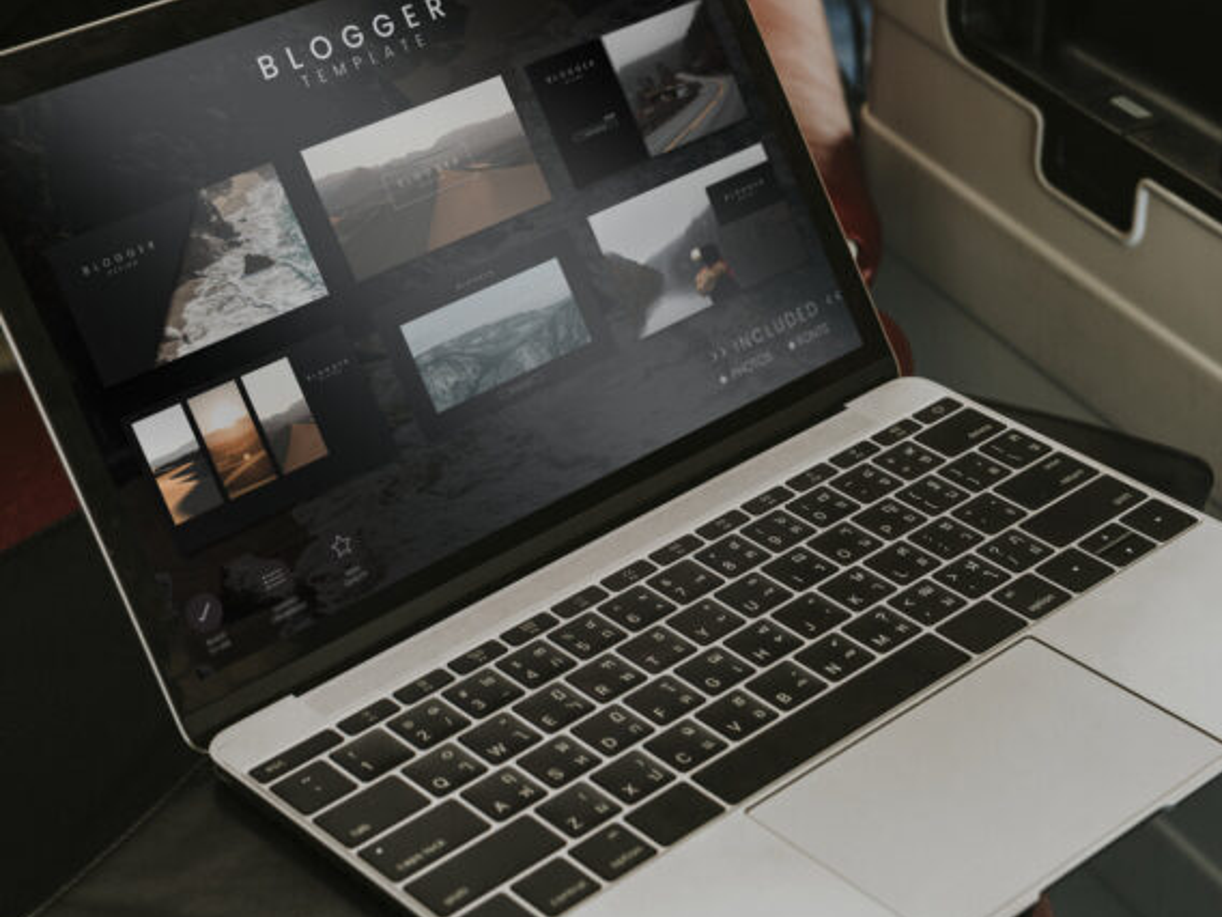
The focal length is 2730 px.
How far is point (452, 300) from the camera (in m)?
0.906
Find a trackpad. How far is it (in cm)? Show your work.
Position in the image: (988, 786)
Edge pixels: (803, 851), (1182, 722)
Size in the image = sqrt((1182 - 803)^2 + (851 - 722)^2) = 400 px
Real size: about 11.9 cm
Distance from the camera = focal length * real size / size in the image = 2730 * 11.9 / 400 = 81.2 cm
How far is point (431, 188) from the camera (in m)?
0.905
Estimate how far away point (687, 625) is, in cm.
87.1
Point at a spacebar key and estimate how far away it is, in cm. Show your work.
Position in the image: (829, 720)
Edge pixels: (706, 788), (951, 646)
Size in the image = sqrt((951 - 706)^2 + (788 - 646)^2) = 283 px
Real size: about 8.7 cm
Distance from the camera = focal length * real size / size in the image = 2730 * 8.7 / 283 = 83.9 cm
